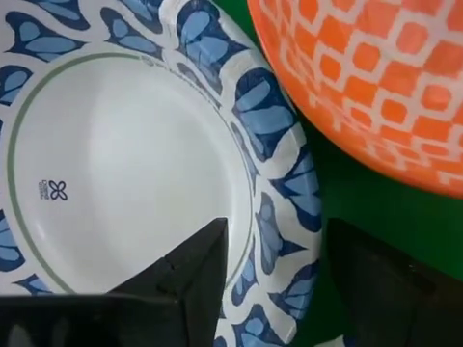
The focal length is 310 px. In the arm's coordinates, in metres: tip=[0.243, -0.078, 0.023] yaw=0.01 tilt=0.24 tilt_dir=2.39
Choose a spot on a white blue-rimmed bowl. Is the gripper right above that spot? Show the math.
White blue-rimmed bowl: pixel (8, 39)
Where the gripper would land: (279, 230)
Offset right in the picture ~ -0.110 m
Offset up in the picture ~ 0.070 m
Picture right, in the arm's axes = (cos(yaw), sin(yaw)) = (cos(0.01), sin(0.01)) = (1.000, 0.010)
Picture up, in the arm's axes = (-sin(yaw), cos(yaw)) = (-0.010, 1.000)
Move = offset right * picture right + offset up * picture up = -0.110 * (1.000, 0.010) + 0.070 * (-0.010, 1.000) = (-0.111, 0.069) m
Goal = tip + move = (0.243, -0.078) + (-0.111, 0.069) = (0.132, -0.009) m
Length of the move = sqrt((-0.111)**2 + 0.069**2) = 0.131 m
Lined up (within 0.02 m)? 0.131 >= 0.02, so no
